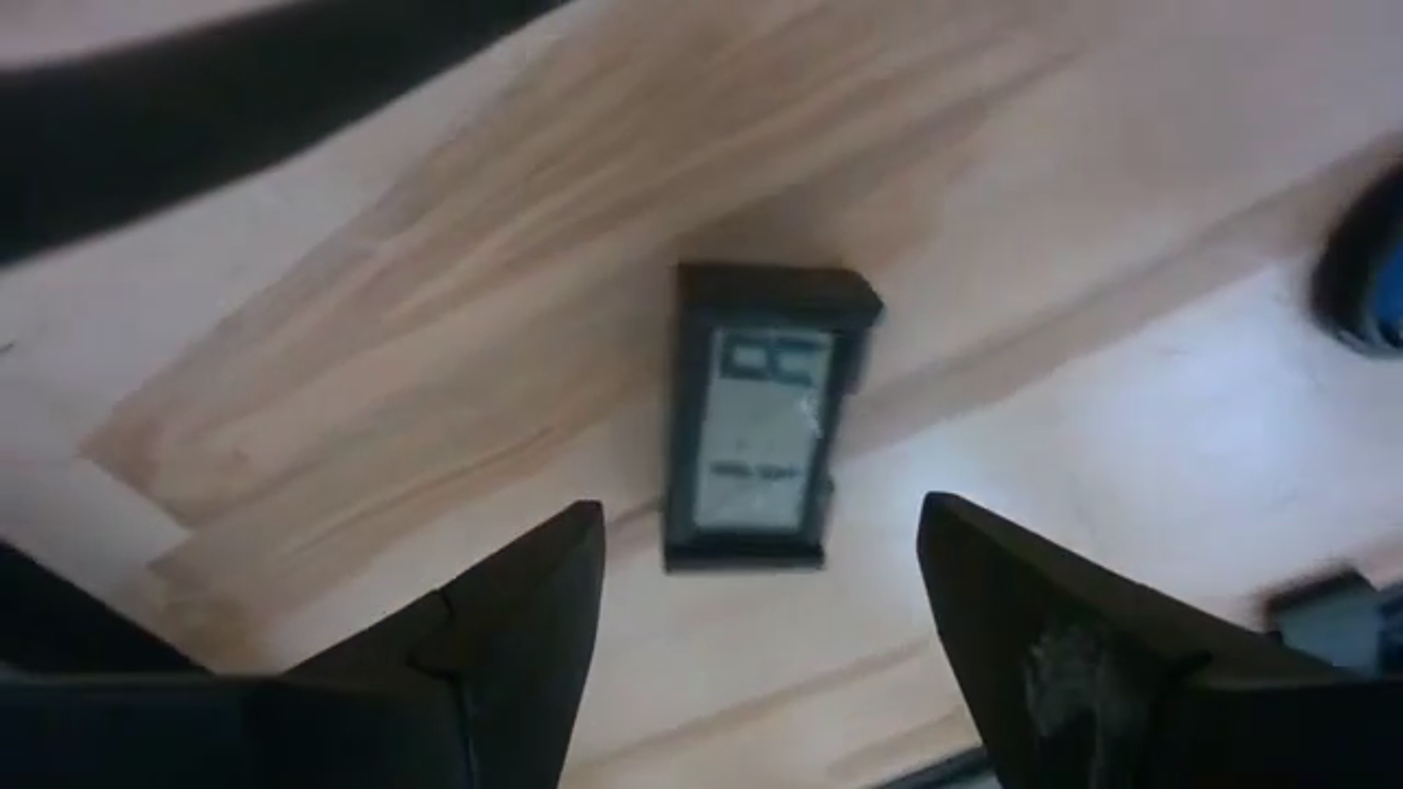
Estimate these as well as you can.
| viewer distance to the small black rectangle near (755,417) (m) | 0.132 |
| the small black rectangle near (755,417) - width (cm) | 3.1 |
